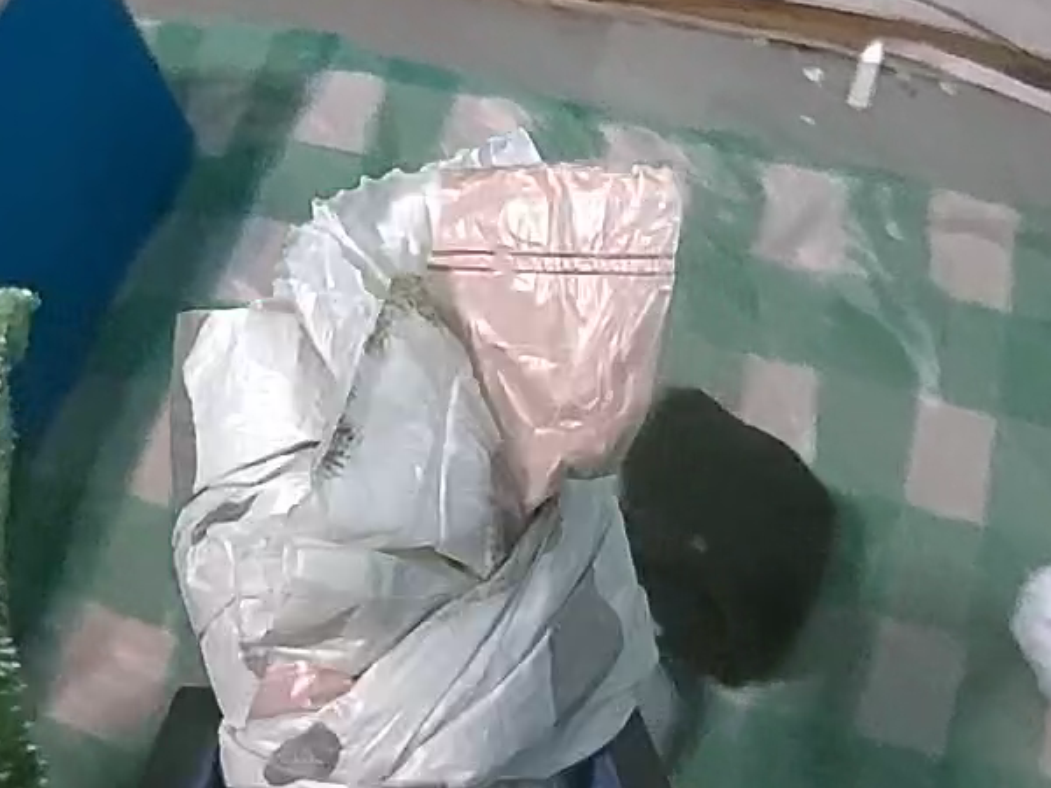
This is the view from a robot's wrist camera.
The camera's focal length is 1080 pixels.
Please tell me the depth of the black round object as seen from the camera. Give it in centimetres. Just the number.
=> 24.9
